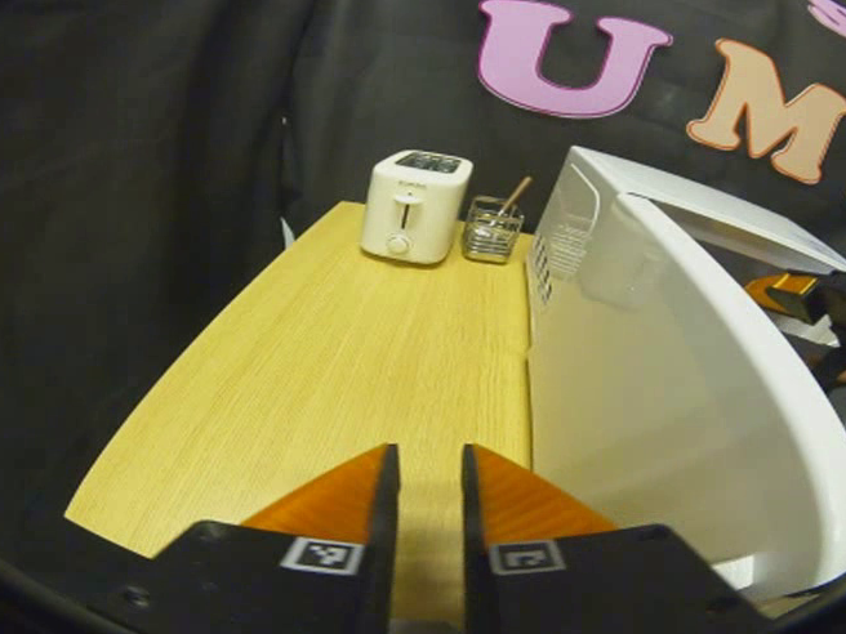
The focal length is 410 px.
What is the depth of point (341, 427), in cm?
32.3
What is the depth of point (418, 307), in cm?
49.5
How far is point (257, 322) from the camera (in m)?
0.410
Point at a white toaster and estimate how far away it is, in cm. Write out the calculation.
Position in the image: (417, 186)
Opposite edges: (366, 195), (460, 215)
Size in the image = √((460 - 366)² + (215 - 195)²) = 96 px
Actual size ≈ 12.9 cm
Depth = focal length × actual size / size in the image = 410 × 12.9 / 96 = 55.1 cm
